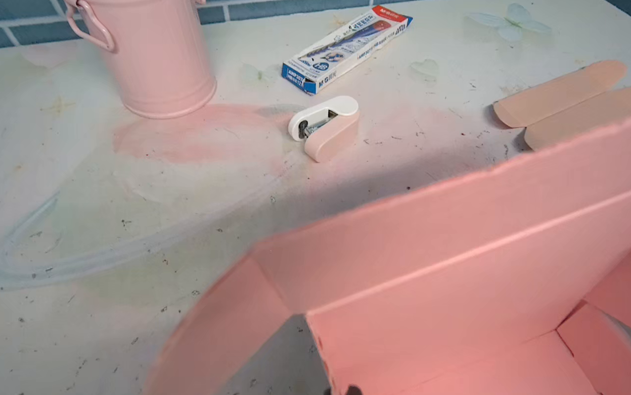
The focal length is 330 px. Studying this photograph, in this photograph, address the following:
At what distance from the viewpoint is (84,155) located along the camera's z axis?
31.6 centimetres

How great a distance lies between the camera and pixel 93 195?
11.40 inches

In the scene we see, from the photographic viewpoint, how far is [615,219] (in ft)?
0.33

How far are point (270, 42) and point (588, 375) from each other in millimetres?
433

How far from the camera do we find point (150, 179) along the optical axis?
298mm

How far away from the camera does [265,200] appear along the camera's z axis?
28.5 centimetres

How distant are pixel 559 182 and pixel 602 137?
0.040 ft

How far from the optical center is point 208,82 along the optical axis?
35.1 cm

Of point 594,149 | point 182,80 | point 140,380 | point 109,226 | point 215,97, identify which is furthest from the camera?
point 215,97

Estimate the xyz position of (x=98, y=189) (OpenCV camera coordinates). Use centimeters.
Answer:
(-17.9, -0.6, 29.2)

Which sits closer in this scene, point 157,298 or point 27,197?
point 157,298

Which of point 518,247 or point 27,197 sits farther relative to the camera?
point 27,197

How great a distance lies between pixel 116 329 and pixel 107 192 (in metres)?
0.12

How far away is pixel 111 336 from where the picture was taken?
22.2 cm

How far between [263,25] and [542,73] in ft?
1.19

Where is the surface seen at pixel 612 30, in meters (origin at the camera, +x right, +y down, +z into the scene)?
(0.446, -0.232, 0.474)

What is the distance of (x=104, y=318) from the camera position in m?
0.23

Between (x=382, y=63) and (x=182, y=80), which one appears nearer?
(x=182, y=80)

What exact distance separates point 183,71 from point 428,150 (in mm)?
241

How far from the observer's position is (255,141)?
0.33 meters

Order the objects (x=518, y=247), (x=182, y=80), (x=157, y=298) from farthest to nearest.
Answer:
(x=182, y=80) → (x=157, y=298) → (x=518, y=247)

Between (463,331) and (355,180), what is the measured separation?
0.17 metres

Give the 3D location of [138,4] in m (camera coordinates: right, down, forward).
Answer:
(-0.132, -0.136, 0.268)
